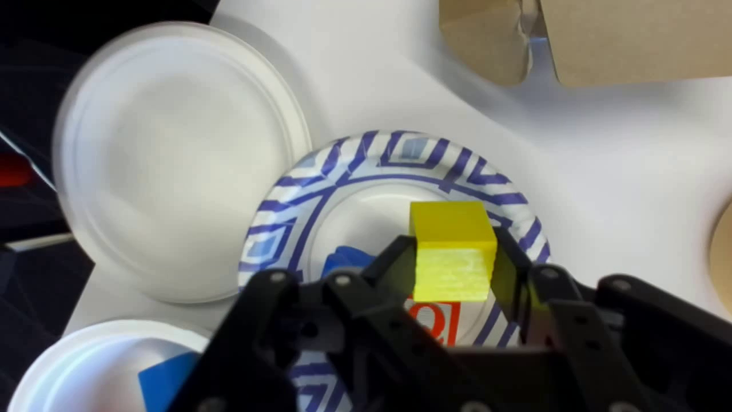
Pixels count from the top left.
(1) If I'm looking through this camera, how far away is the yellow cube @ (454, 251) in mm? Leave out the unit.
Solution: 152
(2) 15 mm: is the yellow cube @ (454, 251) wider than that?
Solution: yes
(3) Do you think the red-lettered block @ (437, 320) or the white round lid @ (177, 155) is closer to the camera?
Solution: red-lettered block
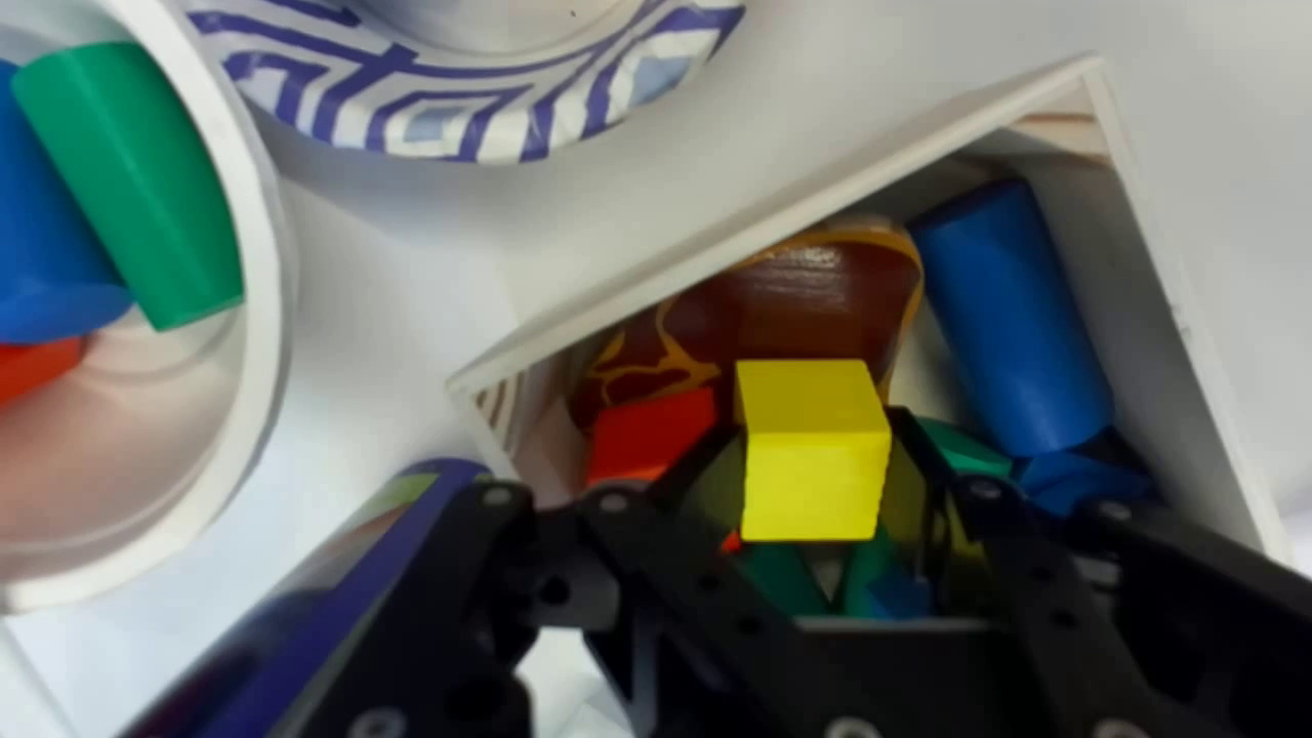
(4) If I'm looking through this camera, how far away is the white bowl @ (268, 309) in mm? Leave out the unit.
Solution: 147
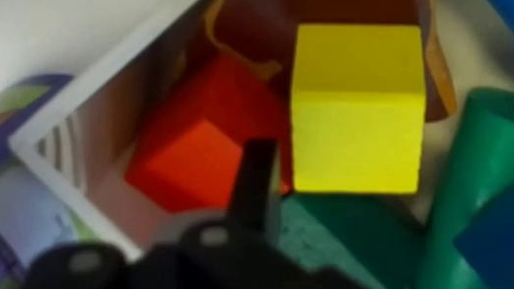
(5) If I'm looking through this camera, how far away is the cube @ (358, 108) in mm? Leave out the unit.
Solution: 161
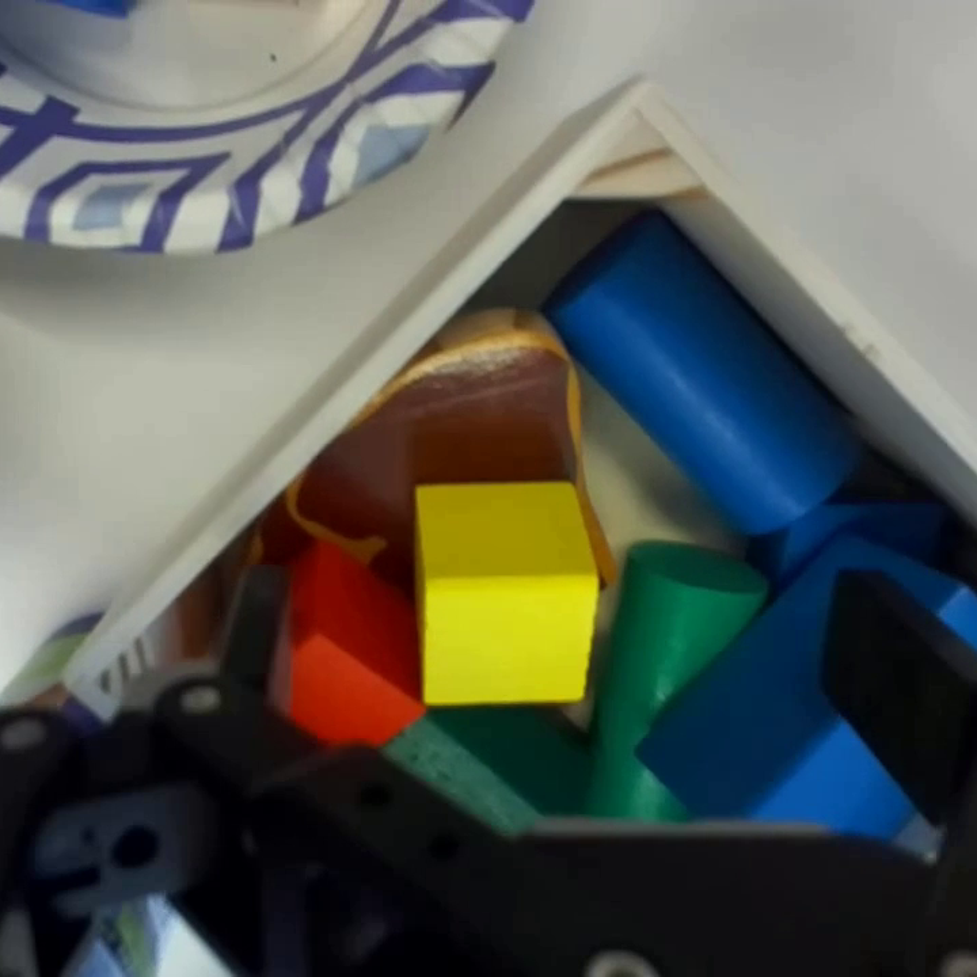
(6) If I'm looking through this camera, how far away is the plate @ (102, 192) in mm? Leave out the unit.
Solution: 172
